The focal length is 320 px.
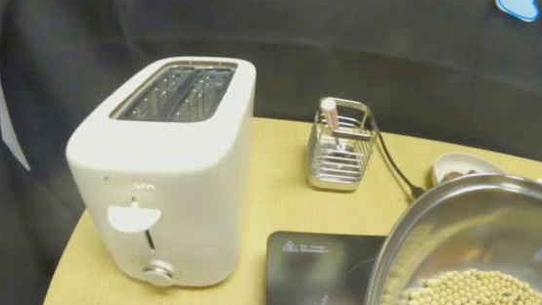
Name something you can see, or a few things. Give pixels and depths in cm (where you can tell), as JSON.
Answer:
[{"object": "steel pot", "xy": [484, 231], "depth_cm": 20.5}, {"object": "black induction cooktop", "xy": [313, 282]}, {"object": "white toaster", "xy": [166, 174], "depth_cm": 13.5}, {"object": "wire rack", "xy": [339, 150]}]

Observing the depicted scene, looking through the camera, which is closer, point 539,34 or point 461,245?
point 461,245

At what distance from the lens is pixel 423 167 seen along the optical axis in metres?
0.320

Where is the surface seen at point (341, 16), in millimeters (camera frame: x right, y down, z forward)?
(65, -163, 291)

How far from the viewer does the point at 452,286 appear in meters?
0.190

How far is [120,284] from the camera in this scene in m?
0.186

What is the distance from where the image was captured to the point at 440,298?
18.1 cm

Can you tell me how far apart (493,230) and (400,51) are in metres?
0.233

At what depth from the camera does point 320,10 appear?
0.289 meters

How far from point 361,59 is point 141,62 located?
246mm

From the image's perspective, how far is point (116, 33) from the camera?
11.98 inches

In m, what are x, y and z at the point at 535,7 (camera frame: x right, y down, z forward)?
(0.296, -0.224, 0.236)

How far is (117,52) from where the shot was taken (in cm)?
32.0

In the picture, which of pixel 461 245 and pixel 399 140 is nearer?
pixel 461 245

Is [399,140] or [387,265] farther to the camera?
[399,140]

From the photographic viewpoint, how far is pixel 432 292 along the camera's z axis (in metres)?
0.186

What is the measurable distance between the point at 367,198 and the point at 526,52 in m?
0.307

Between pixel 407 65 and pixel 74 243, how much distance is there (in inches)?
15.12
